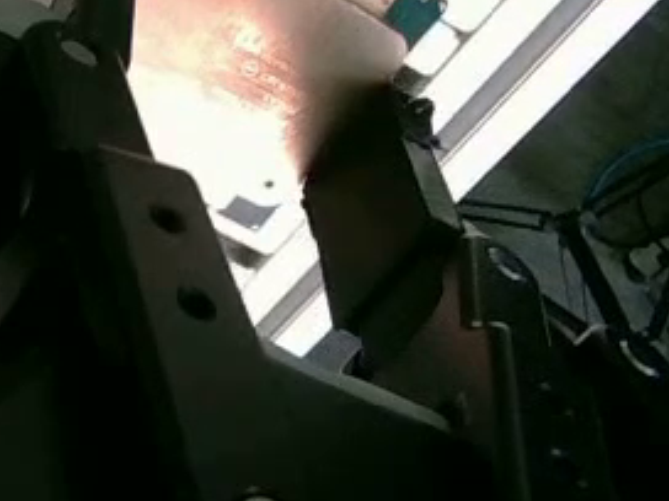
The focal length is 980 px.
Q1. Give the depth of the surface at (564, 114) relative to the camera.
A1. The camera is 133.5 centimetres from the surface at (564, 114).

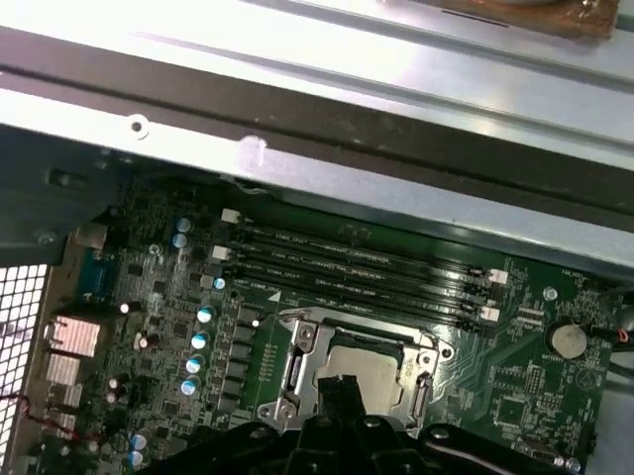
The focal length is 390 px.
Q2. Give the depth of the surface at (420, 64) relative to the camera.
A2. The camera is 24.7 centimetres from the surface at (420, 64).

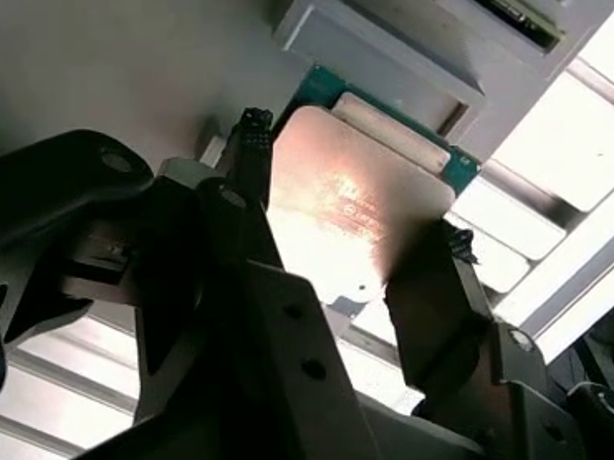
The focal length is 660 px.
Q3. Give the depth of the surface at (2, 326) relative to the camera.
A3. The camera is 9.0 centimetres from the surface at (2, 326).

